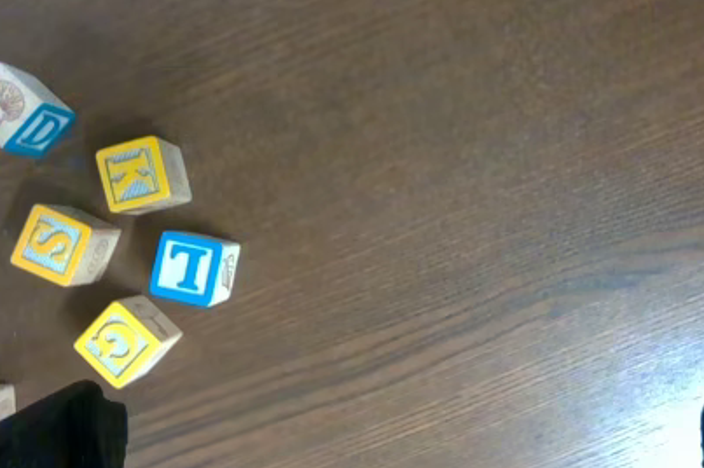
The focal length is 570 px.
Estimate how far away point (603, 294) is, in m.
0.292
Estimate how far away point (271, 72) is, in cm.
29.9
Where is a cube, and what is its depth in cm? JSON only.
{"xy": [65, 245], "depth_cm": 26.4}
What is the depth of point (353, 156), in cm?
29.7
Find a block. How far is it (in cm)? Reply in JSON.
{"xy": [23, 116], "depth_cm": 26.7}
